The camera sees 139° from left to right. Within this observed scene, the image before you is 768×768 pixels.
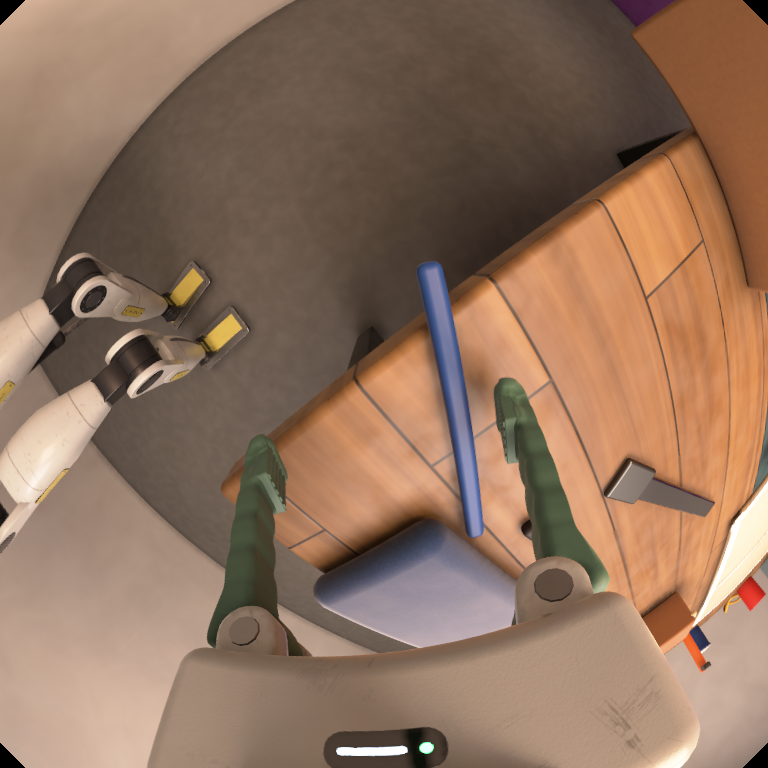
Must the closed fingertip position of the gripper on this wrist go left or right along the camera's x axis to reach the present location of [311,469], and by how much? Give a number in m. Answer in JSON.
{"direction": "left", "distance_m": 0.050}

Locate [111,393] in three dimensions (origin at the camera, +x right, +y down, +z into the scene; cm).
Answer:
(-44.5, 1.5, 38.2)

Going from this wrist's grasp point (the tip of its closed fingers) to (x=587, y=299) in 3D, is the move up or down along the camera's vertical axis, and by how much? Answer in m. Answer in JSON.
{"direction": "up", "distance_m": 0.081}

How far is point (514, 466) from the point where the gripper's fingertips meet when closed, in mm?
105

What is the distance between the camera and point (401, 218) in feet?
2.701

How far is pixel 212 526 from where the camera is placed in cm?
123.1

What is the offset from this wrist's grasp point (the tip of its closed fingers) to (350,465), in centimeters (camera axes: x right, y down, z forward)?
(-2.3, 2.8, 3.2)

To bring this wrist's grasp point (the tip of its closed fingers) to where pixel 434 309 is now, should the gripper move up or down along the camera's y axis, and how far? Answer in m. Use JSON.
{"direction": "up", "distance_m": 0.065}

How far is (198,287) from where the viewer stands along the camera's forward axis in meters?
0.851

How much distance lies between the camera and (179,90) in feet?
1.977

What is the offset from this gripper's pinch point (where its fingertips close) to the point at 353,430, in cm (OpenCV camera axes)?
(-2.0, 0.2, 2.3)

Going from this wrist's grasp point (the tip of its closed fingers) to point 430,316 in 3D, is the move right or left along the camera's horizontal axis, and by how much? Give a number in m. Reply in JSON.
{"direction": "right", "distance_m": 0.024}

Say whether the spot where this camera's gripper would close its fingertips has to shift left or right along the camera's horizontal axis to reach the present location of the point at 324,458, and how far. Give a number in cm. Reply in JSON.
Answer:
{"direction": "left", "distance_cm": 4.0}

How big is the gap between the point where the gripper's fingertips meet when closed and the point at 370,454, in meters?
0.036

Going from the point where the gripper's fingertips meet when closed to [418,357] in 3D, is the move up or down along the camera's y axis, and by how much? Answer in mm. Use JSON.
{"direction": "up", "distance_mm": 42}

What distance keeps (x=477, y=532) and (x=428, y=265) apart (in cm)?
19.0

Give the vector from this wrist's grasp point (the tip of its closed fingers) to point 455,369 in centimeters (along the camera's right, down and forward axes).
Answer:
(3.8, -3.5, -0.5)

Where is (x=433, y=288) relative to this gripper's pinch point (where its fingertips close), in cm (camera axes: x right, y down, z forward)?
(2.4, -7.6, -2.0)
